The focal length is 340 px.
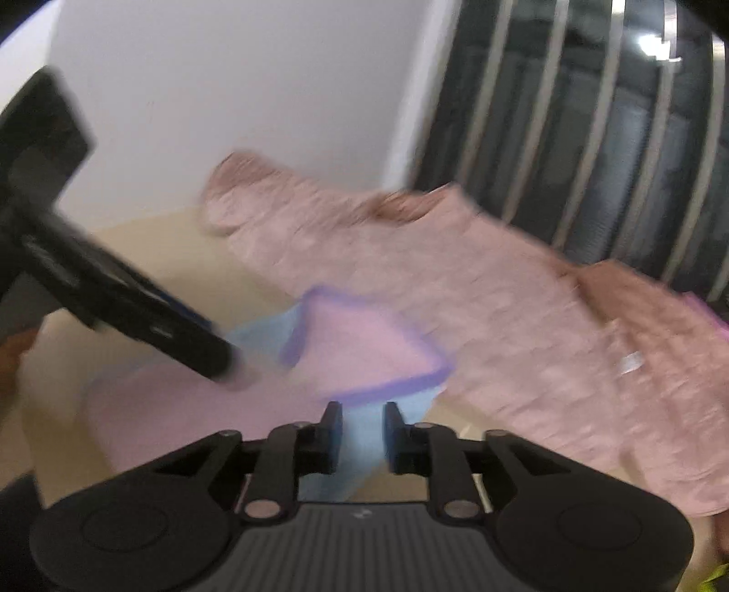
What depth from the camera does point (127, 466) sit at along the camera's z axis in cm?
14.5

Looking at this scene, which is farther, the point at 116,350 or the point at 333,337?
the point at 333,337

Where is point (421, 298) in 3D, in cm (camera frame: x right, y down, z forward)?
(6.3, -3.6, 38.0)

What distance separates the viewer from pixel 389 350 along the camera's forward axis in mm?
285

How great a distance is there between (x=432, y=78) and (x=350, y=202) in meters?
0.54

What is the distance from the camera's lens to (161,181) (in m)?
0.45

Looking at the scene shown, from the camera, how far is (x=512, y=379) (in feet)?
0.94

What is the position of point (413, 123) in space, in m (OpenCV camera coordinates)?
(0.135, -0.578, 0.820)

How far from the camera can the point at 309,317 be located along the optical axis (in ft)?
0.99

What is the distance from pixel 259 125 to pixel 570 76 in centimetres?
70.6

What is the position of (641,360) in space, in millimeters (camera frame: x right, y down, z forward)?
(426, 47, 395)

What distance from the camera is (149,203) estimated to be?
1.485 ft

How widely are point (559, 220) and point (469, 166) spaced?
0.24m

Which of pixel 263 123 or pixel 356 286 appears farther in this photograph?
pixel 263 123

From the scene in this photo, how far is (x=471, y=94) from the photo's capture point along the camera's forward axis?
684 mm

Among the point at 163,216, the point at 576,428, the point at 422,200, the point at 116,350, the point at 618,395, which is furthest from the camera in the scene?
the point at 422,200

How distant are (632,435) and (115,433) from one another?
423mm

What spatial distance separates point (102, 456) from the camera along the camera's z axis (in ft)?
0.47

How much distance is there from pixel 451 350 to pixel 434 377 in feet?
0.16

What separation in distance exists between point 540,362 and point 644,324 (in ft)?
0.94

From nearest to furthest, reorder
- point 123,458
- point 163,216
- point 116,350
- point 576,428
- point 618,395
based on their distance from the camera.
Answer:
point 123,458, point 116,350, point 576,428, point 618,395, point 163,216

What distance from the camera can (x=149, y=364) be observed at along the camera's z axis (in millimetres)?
211

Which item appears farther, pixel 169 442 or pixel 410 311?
pixel 410 311
